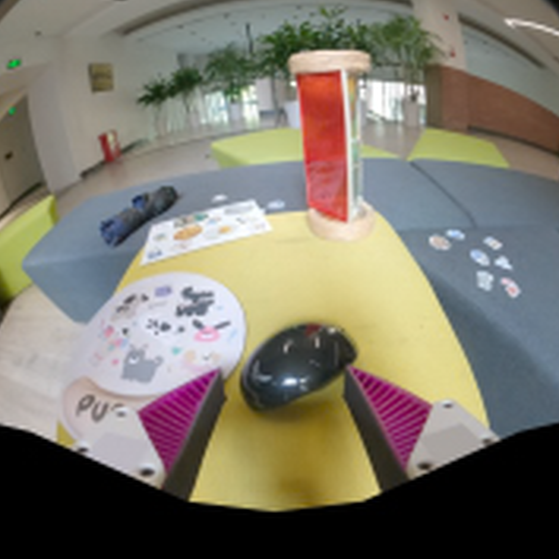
measured depth of point (118, 121) - 4258 millimeters
point-to-point distance point (118, 121)–point (506, 244) - 6242 millimeters
estimated depth of point (333, 228) - 370 millimeters
